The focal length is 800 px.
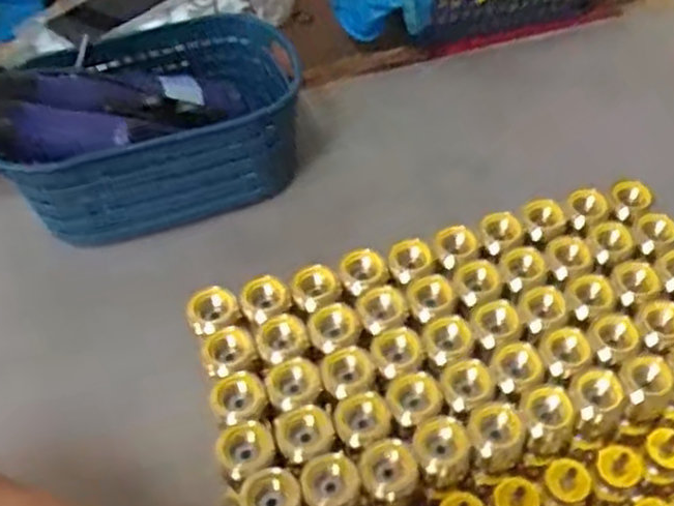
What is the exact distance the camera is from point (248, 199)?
625 millimetres

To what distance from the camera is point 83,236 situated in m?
0.619

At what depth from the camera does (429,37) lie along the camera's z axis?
737 mm

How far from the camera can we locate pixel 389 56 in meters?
0.750

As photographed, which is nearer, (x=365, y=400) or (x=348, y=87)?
(x=365, y=400)

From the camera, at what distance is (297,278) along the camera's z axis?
1.655 feet

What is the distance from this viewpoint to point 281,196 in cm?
62.6

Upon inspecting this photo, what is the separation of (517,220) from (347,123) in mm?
218

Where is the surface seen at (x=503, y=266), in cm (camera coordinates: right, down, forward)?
(10.7, 0.9, 51.0)

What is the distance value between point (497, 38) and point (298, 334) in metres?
0.411

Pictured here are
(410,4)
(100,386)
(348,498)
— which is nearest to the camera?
(348,498)

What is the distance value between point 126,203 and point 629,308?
360mm

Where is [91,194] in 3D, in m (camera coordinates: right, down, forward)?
(-0.175, -0.042, 0.586)

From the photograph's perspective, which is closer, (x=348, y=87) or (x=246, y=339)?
(x=246, y=339)

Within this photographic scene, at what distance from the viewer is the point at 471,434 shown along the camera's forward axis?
44.1 centimetres

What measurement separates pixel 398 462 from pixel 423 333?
8.4 cm

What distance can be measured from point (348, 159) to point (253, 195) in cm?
8.5

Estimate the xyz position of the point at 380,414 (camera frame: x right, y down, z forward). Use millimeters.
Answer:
(24, 90, 444)

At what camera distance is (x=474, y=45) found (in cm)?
75.2

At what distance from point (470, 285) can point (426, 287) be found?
29 mm

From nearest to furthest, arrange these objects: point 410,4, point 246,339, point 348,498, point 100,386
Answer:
point 348,498
point 246,339
point 100,386
point 410,4

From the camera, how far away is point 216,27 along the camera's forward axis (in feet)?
2.135

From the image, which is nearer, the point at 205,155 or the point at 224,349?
the point at 224,349
